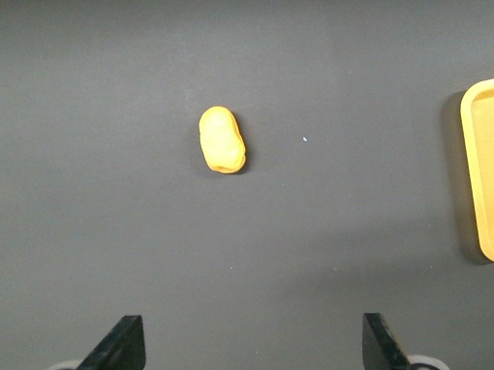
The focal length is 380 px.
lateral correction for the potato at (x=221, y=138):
Left.
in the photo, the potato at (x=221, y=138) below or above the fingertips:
Above.
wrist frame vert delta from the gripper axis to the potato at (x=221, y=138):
Up by 4.3 inches.
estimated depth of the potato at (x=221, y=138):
19.9 inches.
